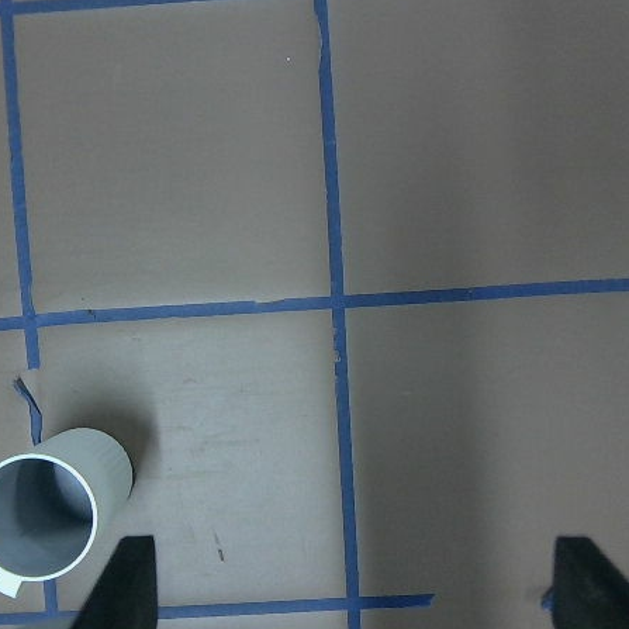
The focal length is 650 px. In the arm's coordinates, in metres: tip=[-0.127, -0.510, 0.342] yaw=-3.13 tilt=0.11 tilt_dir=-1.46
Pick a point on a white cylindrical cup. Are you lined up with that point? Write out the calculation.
White cylindrical cup: pixel (40, 508)
Going straight down, the gripper lands at: (324, 390)
Offset right in the image ≈ -0.215 m
Offset up in the image ≈ -0.084 m
Image right, in the arm's axes = (cos(yaw), sin(yaw)) = (cos(-3.13), sin(-3.13)) = (-1.000, -0.012)
Image up, in the arm's axes = (-sin(yaw), cos(yaw)) = (0.012, -1.000)
Move = offset right × image right + offset up × image up = -0.215 × (-1.000, -0.012) + (-0.084) × (0.012, -1.000) = (0.214, 0.087) m
Goal = tip + move = (-0.127, -0.510) + (0.214, 0.087) = (0.087, -0.423) m
Distance to move = √(0.214² + 0.087²) = 0.231 m
Lined up (within 0.02 m)? 0.231 ≥ 0.02, so no
